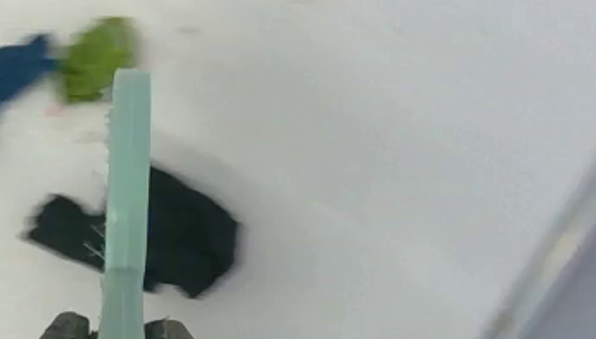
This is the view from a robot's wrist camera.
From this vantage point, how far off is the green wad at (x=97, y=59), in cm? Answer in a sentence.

The distance between the lens and the green wad at (x=97, y=59) is 34.9 centimetres.

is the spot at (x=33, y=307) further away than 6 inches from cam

Yep.

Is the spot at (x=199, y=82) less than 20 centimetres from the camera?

Nope.

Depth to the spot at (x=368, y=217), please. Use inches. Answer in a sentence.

Looking through the camera, the spot at (x=368, y=217) is about 15.9 inches away.

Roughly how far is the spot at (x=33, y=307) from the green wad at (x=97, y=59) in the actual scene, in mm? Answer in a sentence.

The vector from the spot at (x=33, y=307) to the green wad at (x=97, y=59) has a length of 129 millimetres.

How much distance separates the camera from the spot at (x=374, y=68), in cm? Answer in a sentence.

The distance between the lens and the spot at (x=374, y=68) is 39.2 centimetres.

